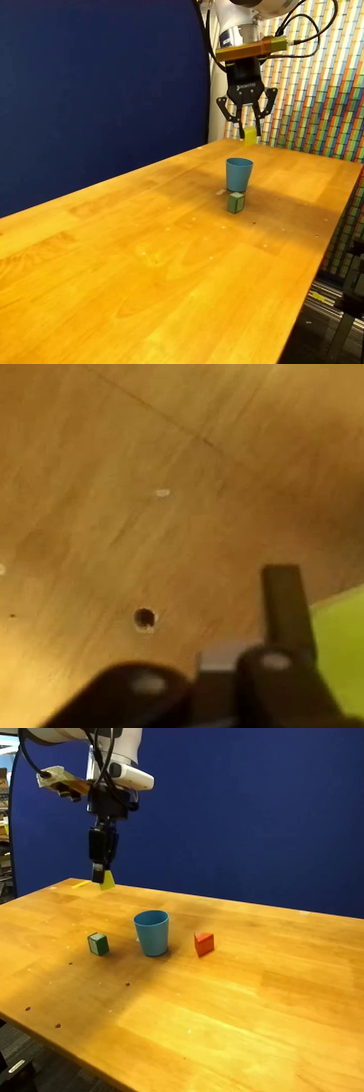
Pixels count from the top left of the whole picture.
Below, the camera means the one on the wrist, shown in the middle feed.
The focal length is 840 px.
Q: Estimate the camera's range to the point at column 55, row 566. (Unit: centimetres)
A: approx. 37.4 cm
Q: Estimate the camera's range to the point at column 204, row 458. (Unit: centimetres)
A: approx. 35.1 cm
Q: Estimate the camera's range to the point at column 285, row 483. (Unit: centimetres)
A: approx. 34.3 cm
Q: Estimate the camera's range to the point at column 297, row 484. (Unit: centimetres)
A: approx. 34.2 cm
Q: Estimate the camera's range to the point at column 146, row 619. (Unit: centimetres)
A: approx. 36.7 cm
Q: Estimate the camera's range to the point at column 109, row 567. (Unit: centimetres)
A: approx. 36.7 cm
